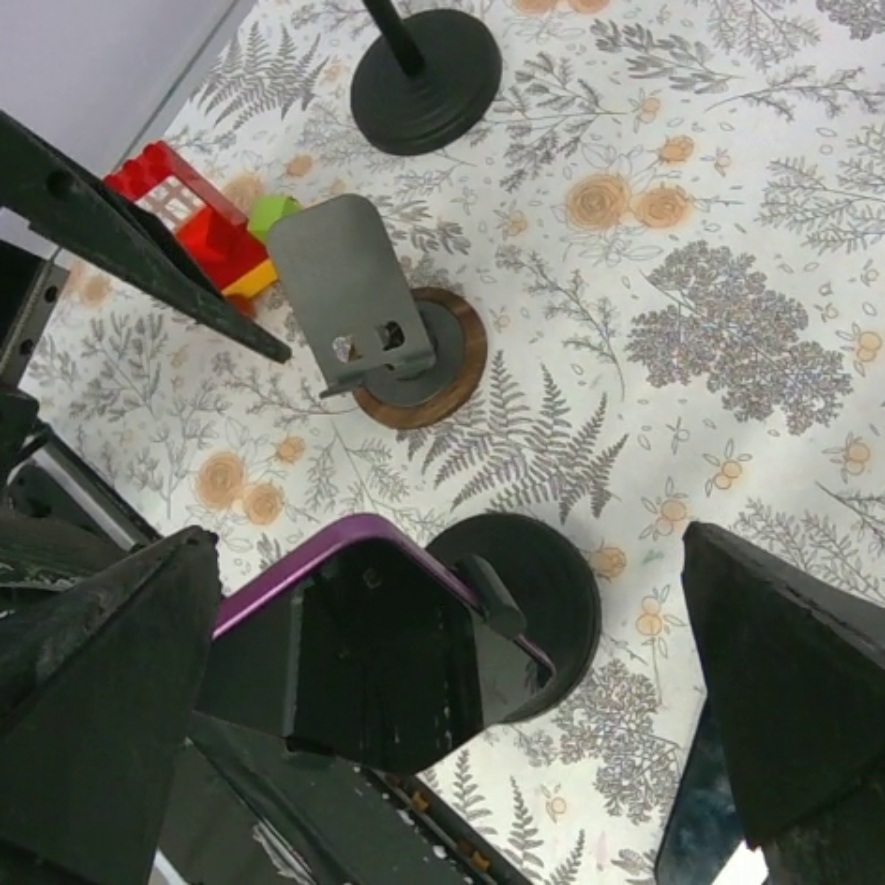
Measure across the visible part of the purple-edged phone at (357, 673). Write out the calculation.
True size ≈ 6.7 cm
Edge pixels: (292, 749), (447, 570)
Size in the image = √((447 − 292)² + (749 − 570)²) = 237 px
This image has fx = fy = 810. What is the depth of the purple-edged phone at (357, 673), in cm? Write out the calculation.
Distance from the camera = focal length × true size / size in the image = 810 × 6.7 / 237 = 22.9 cm
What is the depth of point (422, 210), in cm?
54.7
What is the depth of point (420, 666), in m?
0.255
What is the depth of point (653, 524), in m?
0.432
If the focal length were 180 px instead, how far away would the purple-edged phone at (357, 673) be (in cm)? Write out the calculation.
Distance from the camera = focal length × true size / size in the image = 180 × 6.7 / 237 = 5.1 cm
